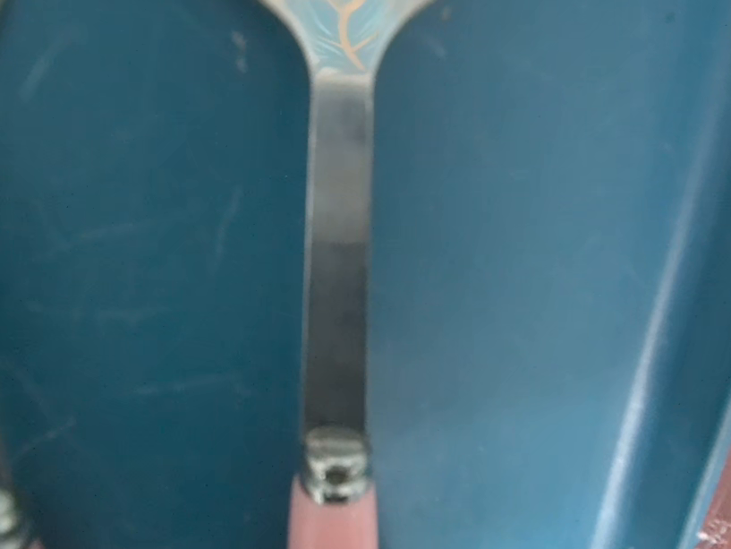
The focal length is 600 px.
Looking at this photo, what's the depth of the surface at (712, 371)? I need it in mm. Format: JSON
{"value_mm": 93}

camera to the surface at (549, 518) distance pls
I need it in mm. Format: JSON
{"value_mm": 105}

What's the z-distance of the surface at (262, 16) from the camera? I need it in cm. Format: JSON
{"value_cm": 6.1}

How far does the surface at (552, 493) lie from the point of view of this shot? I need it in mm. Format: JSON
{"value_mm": 103}

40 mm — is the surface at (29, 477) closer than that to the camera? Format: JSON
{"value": false}

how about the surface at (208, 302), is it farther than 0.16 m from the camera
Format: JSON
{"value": false}

